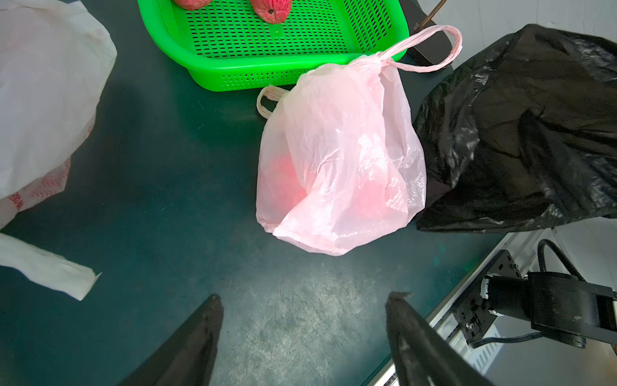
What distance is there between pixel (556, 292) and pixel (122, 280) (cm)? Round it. 58
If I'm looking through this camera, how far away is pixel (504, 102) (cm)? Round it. 31
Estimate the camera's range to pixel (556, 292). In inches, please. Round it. 12
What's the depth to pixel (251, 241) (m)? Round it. 0.29
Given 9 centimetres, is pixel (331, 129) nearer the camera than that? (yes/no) no
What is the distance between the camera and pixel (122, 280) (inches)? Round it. 9
